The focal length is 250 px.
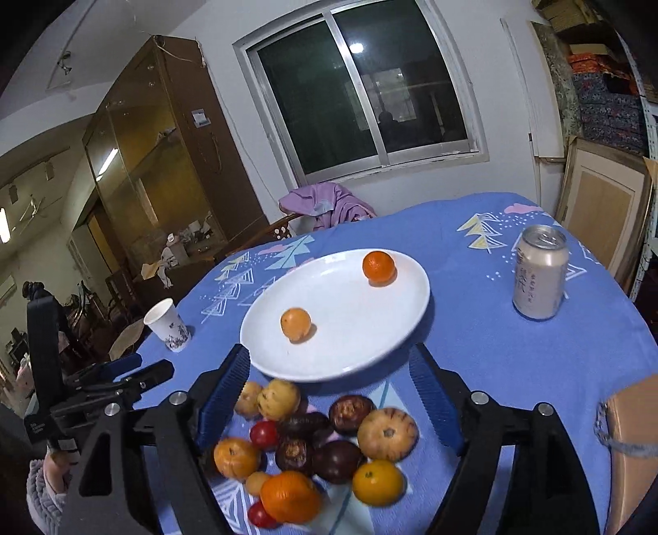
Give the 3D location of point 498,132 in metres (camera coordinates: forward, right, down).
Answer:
(0.936, 0.873, -0.773)

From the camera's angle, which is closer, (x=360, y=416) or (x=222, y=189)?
(x=360, y=416)

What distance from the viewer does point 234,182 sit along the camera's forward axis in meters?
1.331

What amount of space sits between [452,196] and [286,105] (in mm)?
1138

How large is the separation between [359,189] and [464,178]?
60.3 cm

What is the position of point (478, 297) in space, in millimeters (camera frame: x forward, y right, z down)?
(284, 188, 21)

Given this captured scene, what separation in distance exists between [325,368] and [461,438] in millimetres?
225

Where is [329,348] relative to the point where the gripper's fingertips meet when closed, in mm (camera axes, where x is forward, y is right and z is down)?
(168, -3, 45)

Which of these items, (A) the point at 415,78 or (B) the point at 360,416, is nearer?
(B) the point at 360,416

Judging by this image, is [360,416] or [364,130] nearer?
[360,416]

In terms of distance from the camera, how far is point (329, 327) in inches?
12.93

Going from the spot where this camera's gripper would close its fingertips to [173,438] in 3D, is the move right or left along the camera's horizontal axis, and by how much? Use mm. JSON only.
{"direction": "left", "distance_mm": 43}

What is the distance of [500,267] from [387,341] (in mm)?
209

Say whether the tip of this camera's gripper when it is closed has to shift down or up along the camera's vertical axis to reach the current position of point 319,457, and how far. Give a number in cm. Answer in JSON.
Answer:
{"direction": "down", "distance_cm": 9.9}

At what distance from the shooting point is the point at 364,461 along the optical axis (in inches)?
6.46

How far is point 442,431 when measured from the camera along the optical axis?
0.064m

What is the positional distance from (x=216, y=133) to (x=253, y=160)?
304 mm

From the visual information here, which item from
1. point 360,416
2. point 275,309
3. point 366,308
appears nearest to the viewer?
point 360,416

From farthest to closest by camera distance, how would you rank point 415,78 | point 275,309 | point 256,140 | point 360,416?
point 256,140
point 415,78
point 275,309
point 360,416

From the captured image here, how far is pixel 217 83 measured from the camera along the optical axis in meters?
1.102

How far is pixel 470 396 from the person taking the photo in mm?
64

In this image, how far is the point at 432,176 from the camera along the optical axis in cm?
120.7

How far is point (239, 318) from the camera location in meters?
0.435

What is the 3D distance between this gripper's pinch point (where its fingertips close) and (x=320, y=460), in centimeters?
10.4

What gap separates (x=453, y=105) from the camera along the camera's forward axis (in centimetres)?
103.3

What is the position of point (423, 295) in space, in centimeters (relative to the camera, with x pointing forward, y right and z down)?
(28.0, 10.7, 1.7)

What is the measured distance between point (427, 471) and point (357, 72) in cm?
158.2
